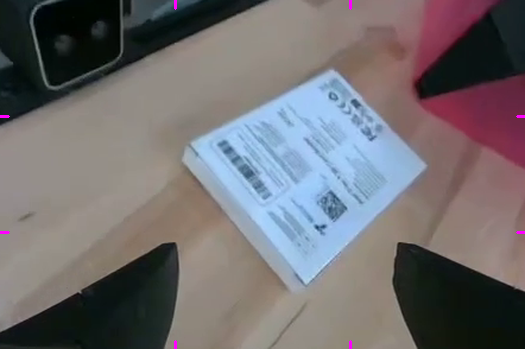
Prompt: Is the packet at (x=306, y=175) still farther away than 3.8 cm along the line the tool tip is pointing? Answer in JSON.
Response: {"answer": true}

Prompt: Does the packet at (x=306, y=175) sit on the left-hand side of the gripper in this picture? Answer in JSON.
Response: {"answer": false}

